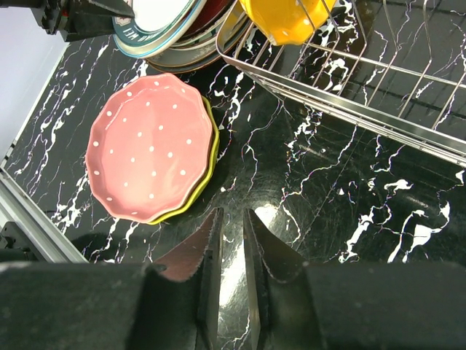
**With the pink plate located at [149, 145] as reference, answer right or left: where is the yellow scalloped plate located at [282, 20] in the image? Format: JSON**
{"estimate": "right"}

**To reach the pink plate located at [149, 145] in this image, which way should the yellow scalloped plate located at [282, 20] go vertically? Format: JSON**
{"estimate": "down"}

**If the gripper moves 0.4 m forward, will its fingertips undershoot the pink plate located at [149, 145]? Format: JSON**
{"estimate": false}

